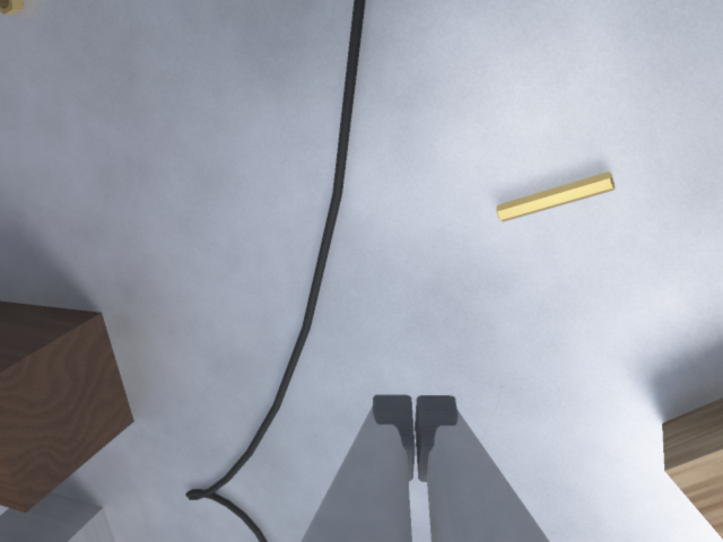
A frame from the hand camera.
- Distance from camera: which is greater, point (533, 331) or point (137, 227)?
- point (137, 227)
- Of the two, point (332, 407) and point (493, 86), which one is farther back?
- point (332, 407)
- Compute the depth of point (573, 342) in camera coordinates.
- 7.6 inches
- Quick one: depth of point (376, 14)?
- 6.9 inches
- What's the camera depth reading for point (505, 325)?
- 7.8 inches
